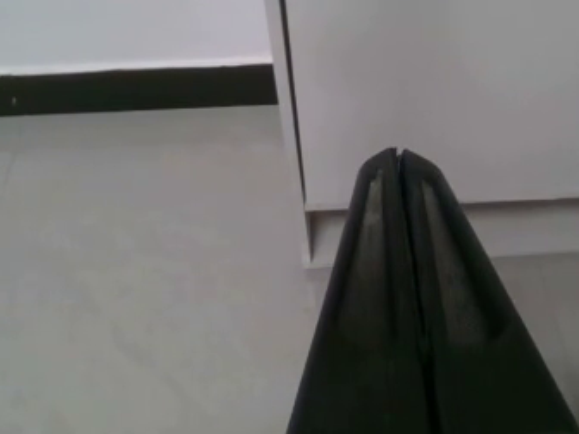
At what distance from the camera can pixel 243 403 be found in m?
0.644

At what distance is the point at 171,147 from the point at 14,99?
0.234 metres

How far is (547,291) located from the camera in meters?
0.682

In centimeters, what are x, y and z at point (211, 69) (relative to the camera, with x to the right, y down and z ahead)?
(-11.1, -20.8, 79.8)

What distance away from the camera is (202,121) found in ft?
2.778

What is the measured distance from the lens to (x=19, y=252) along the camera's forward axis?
761 mm

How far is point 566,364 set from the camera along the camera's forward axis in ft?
2.077

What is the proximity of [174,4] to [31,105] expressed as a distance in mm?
285

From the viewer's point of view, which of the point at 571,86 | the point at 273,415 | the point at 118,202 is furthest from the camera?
the point at 118,202

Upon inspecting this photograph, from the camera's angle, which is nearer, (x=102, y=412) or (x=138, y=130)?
(x=102, y=412)

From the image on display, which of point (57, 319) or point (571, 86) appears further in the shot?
point (57, 319)

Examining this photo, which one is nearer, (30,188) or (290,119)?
(290,119)

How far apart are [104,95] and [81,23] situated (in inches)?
4.65

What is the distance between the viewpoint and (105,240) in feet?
2.499

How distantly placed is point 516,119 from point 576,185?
0.161m

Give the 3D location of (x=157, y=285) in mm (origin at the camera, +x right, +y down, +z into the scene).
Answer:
(-164, 85, 725)

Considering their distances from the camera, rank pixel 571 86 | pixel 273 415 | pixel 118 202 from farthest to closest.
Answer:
pixel 118 202 → pixel 273 415 → pixel 571 86

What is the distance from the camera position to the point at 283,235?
750 mm

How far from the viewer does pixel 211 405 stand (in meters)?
0.646

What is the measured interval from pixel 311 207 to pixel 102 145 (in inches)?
15.66

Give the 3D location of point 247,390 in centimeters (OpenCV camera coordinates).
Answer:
(-4.8, 19.7, 65.2)

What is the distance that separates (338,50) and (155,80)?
0.465 meters

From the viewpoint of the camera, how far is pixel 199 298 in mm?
712
